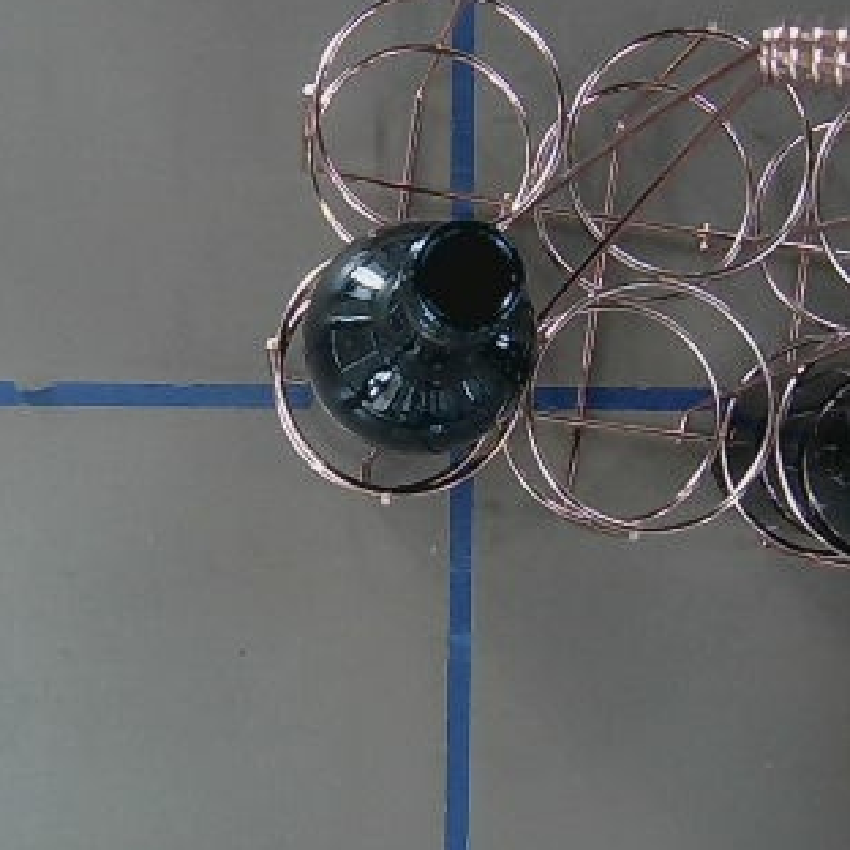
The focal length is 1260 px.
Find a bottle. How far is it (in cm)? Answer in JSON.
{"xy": [423, 311], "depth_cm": 28.4}
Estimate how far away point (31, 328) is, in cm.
53.2
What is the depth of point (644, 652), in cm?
53.9
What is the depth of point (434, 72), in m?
0.540
